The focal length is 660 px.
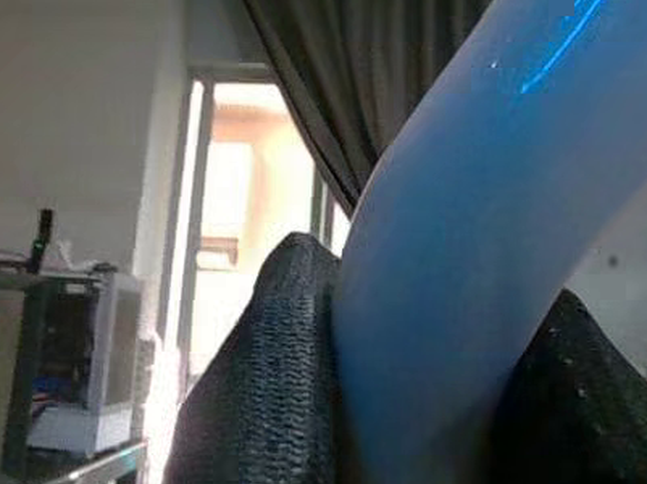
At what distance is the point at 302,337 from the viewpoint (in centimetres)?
6.5

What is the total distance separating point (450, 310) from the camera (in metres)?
0.066

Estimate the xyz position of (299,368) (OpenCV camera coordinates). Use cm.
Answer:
(-0.2, 1.2, 6.1)

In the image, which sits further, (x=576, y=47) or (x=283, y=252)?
(x=283, y=252)

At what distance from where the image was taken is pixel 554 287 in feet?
0.221

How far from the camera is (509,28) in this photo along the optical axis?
2.44 inches

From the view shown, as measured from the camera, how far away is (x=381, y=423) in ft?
0.227

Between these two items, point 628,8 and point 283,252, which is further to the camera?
point 283,252

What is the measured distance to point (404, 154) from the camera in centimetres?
6.6

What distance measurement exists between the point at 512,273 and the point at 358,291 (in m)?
0.016

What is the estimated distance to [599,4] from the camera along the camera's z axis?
0.189ft

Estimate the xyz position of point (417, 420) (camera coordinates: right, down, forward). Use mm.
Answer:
(10, 19, 69)

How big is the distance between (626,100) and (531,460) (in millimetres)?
36

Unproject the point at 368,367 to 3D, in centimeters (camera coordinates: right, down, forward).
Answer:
(0.5, 1.3, 6.8)

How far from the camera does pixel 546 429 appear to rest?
0.063 metres

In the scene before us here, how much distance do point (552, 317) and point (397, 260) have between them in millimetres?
19

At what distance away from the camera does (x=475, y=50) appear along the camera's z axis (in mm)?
65
